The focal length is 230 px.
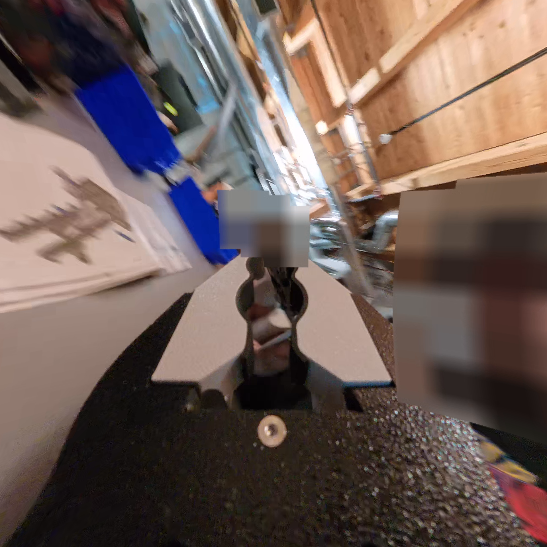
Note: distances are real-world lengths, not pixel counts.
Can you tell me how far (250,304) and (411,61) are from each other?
3574 mm

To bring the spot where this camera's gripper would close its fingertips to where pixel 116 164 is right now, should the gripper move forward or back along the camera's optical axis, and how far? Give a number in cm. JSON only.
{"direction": "forward", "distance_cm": 22.3}

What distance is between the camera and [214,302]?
0.09 metres

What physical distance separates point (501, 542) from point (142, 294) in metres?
0.24

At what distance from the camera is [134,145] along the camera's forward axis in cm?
42.8

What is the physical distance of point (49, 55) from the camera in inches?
10.03

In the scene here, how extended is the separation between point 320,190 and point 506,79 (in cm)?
249.4

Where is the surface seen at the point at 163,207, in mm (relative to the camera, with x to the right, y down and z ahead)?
(-265, -160, 555)

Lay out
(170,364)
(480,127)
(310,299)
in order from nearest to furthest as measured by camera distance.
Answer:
(170,364), (310,299), (480,127)

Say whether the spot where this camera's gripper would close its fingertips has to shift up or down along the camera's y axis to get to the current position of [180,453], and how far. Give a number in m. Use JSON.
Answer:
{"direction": "down", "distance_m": 0.051}

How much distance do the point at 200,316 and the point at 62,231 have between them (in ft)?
0.45

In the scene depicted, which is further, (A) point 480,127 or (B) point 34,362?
(A) point 480,127

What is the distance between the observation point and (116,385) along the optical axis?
0.06 m

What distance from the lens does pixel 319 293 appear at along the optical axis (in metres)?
0.10

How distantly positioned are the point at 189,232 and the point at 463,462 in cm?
76.5

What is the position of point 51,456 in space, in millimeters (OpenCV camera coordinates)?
(-83, 68, 85)

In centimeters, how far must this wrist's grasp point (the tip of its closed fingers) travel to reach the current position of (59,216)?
14.6

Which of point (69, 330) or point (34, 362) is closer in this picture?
point (34, 362)

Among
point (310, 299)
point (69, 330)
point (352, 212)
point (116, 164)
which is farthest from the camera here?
point (352, 212)

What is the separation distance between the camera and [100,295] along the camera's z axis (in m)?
0.16

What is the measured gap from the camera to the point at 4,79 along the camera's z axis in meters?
0.14

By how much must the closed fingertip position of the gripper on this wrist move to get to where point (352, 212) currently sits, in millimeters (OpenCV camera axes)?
(1481, -1136, 4146)

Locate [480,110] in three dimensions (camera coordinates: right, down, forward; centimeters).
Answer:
(196.3, -154.2, 217.4)

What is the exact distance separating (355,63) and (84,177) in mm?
4174

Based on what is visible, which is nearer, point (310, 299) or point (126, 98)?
point (310, 299)

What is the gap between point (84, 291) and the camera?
0.15 m

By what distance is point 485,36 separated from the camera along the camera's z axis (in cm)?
187.6
